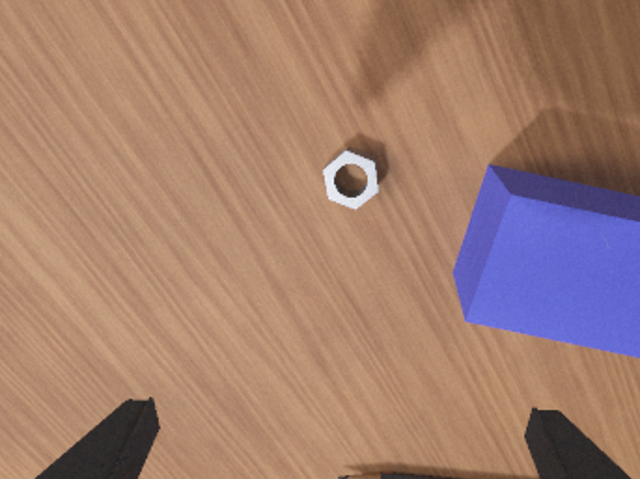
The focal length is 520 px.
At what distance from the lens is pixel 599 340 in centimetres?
14.8

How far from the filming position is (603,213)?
0.137 metres

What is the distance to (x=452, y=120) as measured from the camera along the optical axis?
0.167 metres

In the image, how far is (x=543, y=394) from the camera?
197 mm

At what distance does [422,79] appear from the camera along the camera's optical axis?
164mm

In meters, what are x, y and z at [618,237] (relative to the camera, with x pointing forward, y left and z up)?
(0.138, -0.079, 0.000)

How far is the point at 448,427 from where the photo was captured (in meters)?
0.208

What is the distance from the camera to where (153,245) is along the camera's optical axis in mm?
194

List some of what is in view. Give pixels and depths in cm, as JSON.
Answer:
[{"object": "nut", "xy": [351, 194], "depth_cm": 17.4}, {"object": "block", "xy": [579, 263], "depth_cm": 14.1}]

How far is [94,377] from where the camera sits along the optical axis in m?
0.219
